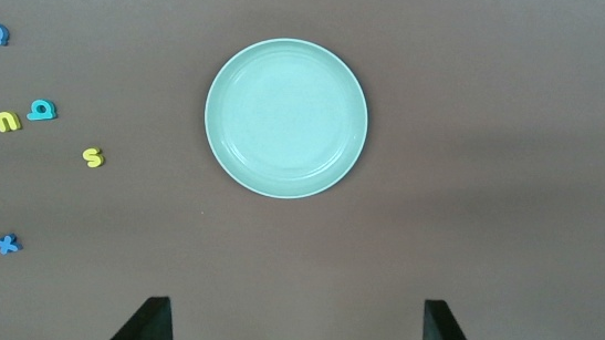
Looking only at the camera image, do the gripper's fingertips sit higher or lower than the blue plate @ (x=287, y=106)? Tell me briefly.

In the camera image, the gripper's fingertips appear lower than the blue plate @ (x=287, y=106).

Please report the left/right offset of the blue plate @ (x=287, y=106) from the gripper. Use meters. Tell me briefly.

Maybe 0.040m left.

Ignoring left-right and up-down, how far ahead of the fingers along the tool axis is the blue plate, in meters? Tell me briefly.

0.386m from the fingertips.

